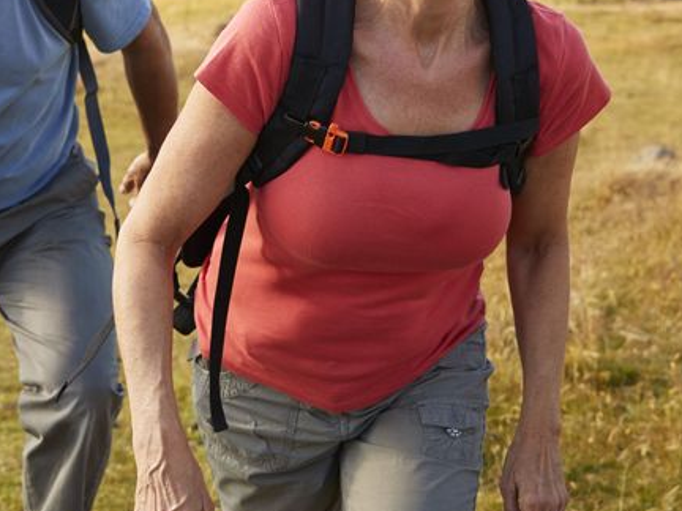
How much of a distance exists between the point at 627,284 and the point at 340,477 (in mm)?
5096

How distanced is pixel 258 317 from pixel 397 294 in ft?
1.17

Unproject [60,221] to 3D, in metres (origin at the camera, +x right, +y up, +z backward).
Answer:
(-0.98, 0.12, -4.44)

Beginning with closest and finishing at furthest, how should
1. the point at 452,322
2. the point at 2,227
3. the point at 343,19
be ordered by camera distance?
1. the point at 343,19
2. the point at 452,322
3. the point at 2,227

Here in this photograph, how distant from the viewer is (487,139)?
2.94 m

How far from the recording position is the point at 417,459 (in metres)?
3.21

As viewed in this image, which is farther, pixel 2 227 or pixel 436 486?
pixel 2 227

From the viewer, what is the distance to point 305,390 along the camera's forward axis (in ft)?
10.6

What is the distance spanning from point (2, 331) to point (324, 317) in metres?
6.90

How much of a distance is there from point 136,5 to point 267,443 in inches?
70.5

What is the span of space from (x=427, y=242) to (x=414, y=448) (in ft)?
1.86

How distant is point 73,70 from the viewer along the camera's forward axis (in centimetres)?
455

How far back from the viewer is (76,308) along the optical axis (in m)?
4.20

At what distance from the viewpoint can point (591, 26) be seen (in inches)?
1118

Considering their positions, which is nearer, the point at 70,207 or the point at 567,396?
the point at 70,207

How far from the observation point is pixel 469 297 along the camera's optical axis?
3.45m

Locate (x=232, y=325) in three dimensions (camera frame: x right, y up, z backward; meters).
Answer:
(-0.28, -0.18, -3.31)

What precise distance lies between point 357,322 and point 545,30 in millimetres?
835

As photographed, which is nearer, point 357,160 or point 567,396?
point 357,160

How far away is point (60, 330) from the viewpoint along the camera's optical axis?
4148mm

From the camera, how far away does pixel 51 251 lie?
436 cm

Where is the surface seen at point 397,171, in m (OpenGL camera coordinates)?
(0.12, 0.19, -2.87)

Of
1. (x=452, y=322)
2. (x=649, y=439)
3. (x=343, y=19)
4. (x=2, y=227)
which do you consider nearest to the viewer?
(x=343, y=19)
